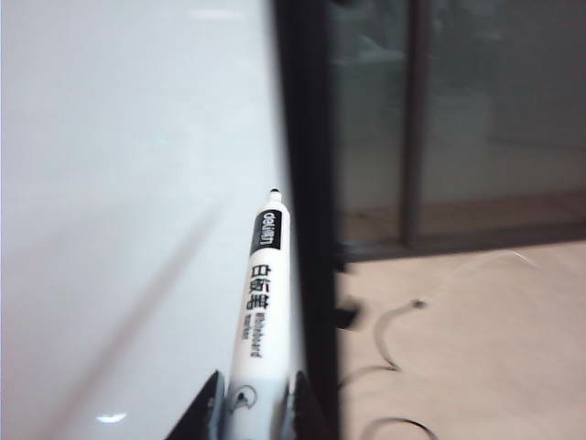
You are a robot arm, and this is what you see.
Query: Guess how far the marker pen located at (261, 293) is from the lens. A rough figure will do.
Result: 119 mm.
Query: How much distance separates the camera from the spot at pixel (194, 369)? A rough figure will do.
Result: 343 mm.
Query: How far does the camera sit from the spot at pixel (10, 14)? A rough figure will do.
Result: 224 mm.
Query: How much distance separates the camera from the spot at pixel (182, 221)? A rough figure will do.
Result: 289 mm.
Query: Find the depth of the spot at pixel (341, 45). A rough figure will do.
Result: 1645 mm.
Query: Depth to the spot at pixel (277, 26), please. A rough figure will do.
Result: 244 mm.
